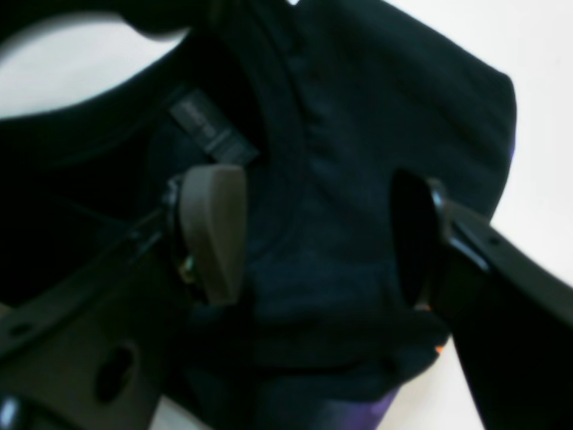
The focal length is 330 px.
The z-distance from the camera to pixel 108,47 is 23.6 cm.
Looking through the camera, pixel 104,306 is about 6.4 cm away.
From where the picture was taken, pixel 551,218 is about 21.8 cm away.
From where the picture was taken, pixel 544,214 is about 21.8 cm away.
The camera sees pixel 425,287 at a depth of 8.3 cm.
